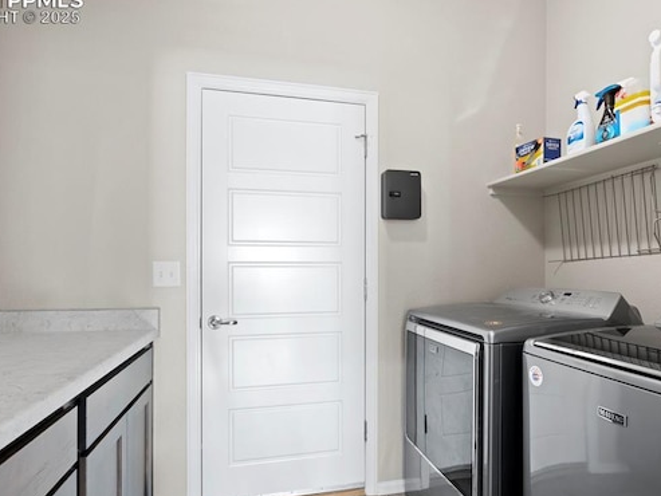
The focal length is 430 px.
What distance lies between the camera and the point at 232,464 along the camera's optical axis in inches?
82.0

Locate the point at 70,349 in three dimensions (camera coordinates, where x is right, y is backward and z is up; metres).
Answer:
(-0.87, -1.47, -0.34)

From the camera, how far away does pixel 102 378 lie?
1315mm

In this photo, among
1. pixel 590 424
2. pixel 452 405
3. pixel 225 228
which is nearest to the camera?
pixel 590 424

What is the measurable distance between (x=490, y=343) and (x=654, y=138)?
0.91 metres

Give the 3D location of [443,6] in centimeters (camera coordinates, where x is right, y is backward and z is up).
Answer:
(62, -239, 132)

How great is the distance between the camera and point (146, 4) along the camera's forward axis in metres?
2.08

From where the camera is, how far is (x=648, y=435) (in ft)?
3.16

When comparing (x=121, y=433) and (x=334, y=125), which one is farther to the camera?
(x=334, y=125)

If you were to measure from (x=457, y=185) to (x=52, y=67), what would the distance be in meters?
2.02

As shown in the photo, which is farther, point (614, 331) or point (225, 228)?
point (225, 228)

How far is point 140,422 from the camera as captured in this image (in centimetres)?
173

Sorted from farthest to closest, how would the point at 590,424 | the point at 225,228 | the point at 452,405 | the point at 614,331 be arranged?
the point at 225,228 → the point at 452,405 → the point at 614,331 → the point at 590,424

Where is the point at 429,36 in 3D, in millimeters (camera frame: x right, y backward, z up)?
(540, -2374, 1141)

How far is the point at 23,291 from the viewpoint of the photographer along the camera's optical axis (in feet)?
6.30

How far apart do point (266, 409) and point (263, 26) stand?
1890mm

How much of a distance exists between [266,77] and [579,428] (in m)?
1.96

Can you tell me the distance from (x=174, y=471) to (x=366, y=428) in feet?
3.08

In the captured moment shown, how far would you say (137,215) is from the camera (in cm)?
202

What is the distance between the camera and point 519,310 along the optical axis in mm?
1965

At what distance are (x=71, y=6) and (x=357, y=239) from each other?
5.52ft

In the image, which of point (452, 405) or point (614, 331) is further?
point (452, 405)

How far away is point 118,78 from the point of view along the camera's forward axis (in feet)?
6.70
